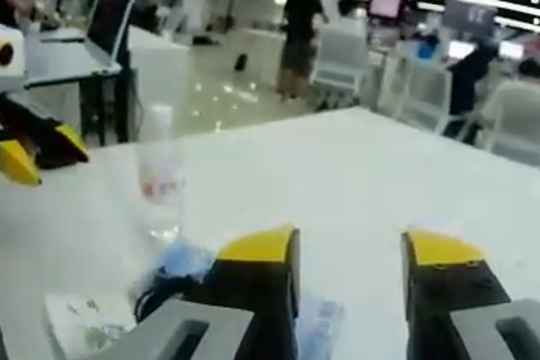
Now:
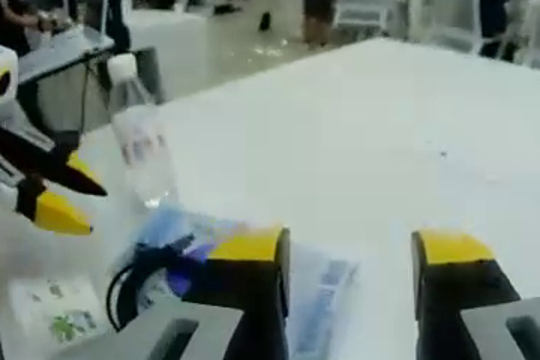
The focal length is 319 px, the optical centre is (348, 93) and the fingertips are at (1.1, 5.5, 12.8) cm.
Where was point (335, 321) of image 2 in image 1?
[331, 344]
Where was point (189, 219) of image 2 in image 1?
[201, 255]
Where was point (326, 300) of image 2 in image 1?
[323, 329]
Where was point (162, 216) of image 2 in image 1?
[178, 250]
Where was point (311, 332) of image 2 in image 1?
[311, 351]
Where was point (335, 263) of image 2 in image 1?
[327, 303]
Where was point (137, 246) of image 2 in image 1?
[158, 272]
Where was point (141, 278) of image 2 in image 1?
[160, 300]
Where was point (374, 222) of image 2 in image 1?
[357, 274]
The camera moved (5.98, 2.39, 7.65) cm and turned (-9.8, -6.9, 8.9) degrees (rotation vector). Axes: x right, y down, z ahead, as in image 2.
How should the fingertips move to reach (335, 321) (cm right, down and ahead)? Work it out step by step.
Same point in image 1: (331, 344)
Lens distortion: too large to triangulate
Estimated depth ≈ 20.3 cm
Right of the camera ≈ -1.1 cm
Down from the camera ≈ 17.8 cm
Offset = (right, down, depth) − fingertips = (-1.1, 17.8, 20.3) − (1.1, 5.5, 12.8) = (-2.2, 12.3, 7.5) cm
Is that point where the fingertips would close? no
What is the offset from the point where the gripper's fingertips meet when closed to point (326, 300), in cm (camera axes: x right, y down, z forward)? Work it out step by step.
Same point in image 1: (323, 329)
Lens distortion: too large to triangulate
Estimated depth ≈ 20.9 cm
Right of the camera ≈ -1.7 cm
Down from the camera ≈ 16.1 cm
Offset = (right, down, depth) − fingertips = (-1.7, 16.1, 20.9) − (1.1, 5.5, 12.8) = (-2.8, 10.6, 8.1) cm
Is that point where the fingertips would close? no
